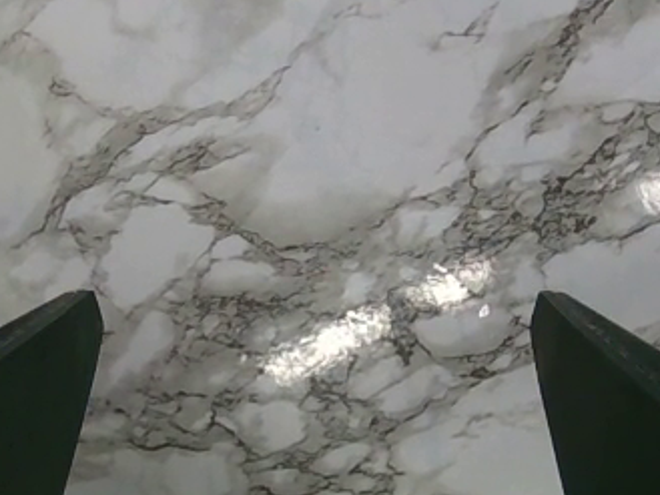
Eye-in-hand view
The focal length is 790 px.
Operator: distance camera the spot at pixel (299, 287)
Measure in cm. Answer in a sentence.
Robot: Measured from the camera, the spot at pixel (299, 287) is 35 centimeters away.
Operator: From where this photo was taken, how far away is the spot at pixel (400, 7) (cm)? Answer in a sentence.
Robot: The spot at pixel (400, 7) is at a depth of 35 centimeters.
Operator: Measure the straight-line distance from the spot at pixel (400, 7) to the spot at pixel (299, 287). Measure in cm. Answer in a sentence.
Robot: The distance of the spot at pixel (400, 7) from the spot at pixel (299, 287) is about 13 centimeters.
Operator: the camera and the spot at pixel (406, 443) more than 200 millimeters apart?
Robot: yes
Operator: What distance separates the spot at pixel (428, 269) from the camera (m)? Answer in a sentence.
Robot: The spot at pixel (428, 269) has a depth from the camera of 0.34 meters.
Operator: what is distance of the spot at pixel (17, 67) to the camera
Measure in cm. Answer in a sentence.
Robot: Measured from the camera, the spot at pixel (17, 67) is 39 centimeters away.
